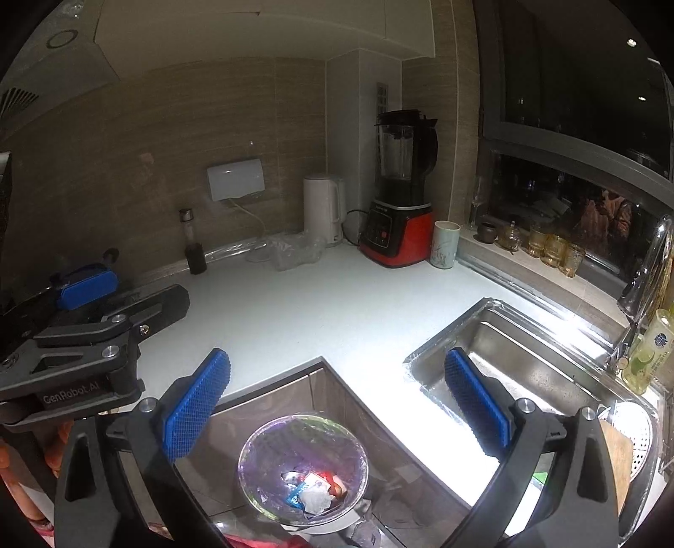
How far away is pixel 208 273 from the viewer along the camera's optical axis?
0.797 metres

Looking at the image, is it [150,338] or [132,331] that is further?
[150,338]

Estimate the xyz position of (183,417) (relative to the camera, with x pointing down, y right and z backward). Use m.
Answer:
(0.048, -0.052, -0.068)

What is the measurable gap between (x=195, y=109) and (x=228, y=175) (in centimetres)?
26.4

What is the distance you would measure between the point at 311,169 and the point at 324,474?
1035mm

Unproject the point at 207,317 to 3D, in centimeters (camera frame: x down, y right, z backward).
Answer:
(10.3, -33.0, -60.2)

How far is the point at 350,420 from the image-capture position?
52.1 cm

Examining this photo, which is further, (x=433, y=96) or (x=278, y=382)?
(x=433, y=96)

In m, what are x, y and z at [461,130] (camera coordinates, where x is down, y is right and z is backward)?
(-0.481, 0.413, -0.683)

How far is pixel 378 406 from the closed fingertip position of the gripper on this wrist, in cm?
33.4

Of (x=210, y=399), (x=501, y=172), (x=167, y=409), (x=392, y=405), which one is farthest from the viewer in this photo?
(x=501, y=172)

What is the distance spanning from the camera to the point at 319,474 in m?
0.554

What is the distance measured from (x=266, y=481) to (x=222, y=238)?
2.567 ft

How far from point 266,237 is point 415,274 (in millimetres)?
567

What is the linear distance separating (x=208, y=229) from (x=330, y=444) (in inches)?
30.21

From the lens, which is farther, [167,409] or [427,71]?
[427,71]

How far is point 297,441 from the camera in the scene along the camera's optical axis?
1.751 feet

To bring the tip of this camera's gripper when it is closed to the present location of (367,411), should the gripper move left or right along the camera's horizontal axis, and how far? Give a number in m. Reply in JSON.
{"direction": "right", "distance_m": 0.053}

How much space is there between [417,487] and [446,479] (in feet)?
0.374

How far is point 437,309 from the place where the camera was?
624 mm

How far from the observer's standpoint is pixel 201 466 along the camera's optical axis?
1.486 feet

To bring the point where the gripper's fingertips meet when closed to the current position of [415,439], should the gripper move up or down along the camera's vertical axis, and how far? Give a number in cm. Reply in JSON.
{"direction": "down", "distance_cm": 22.0}

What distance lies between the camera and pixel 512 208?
0.763m

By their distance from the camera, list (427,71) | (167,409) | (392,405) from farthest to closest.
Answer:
(427,71) > (392,405) > (167,409)

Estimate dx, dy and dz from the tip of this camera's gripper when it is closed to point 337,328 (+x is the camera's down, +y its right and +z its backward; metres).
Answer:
(0.078, 0.001, -0.447)

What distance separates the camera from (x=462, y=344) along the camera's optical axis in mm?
650

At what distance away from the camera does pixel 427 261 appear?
33.00 inches
